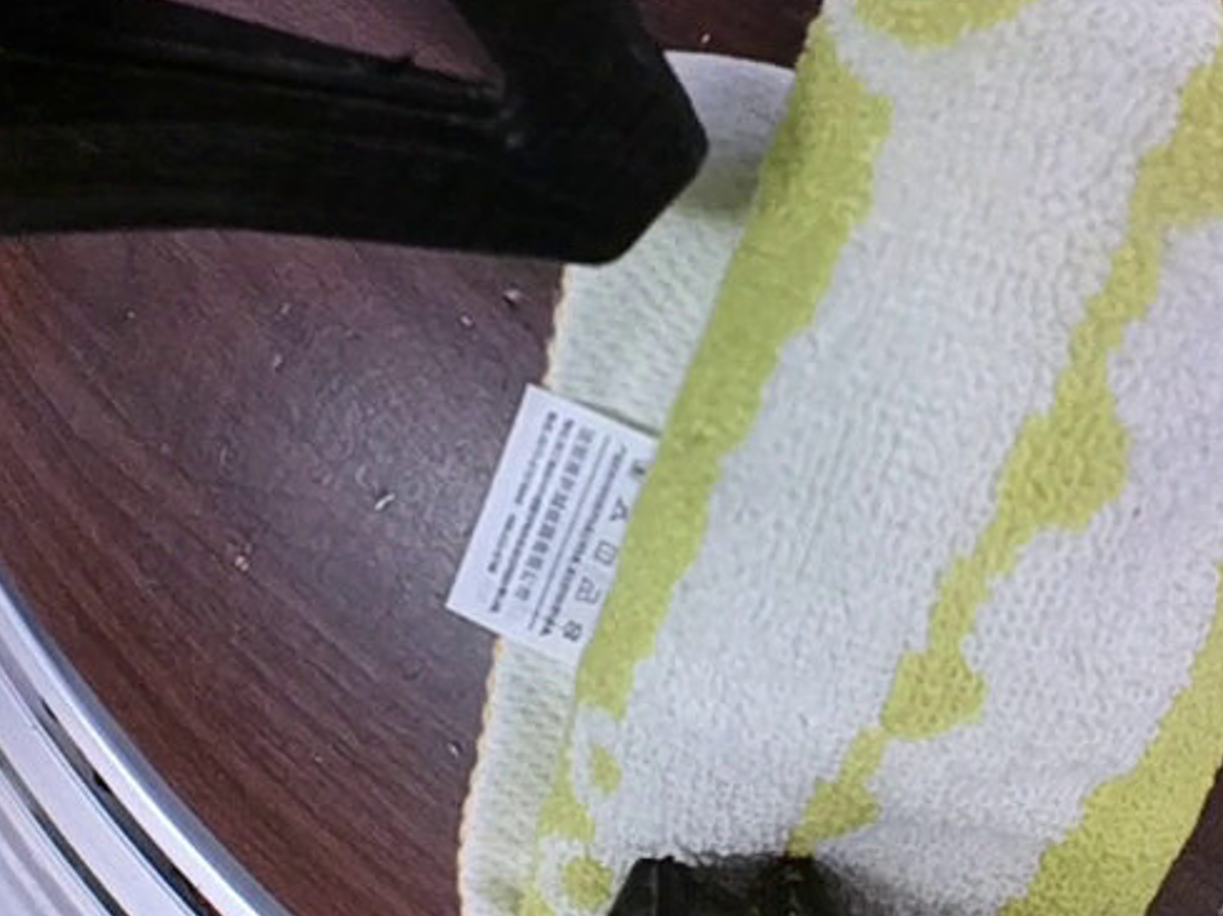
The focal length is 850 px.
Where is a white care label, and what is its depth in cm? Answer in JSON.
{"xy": [536, 574], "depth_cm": 9.9}
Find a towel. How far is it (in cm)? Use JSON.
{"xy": [921, 641], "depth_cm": 6.5}
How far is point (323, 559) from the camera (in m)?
0.128
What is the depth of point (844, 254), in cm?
6.5
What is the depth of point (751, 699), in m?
0.073
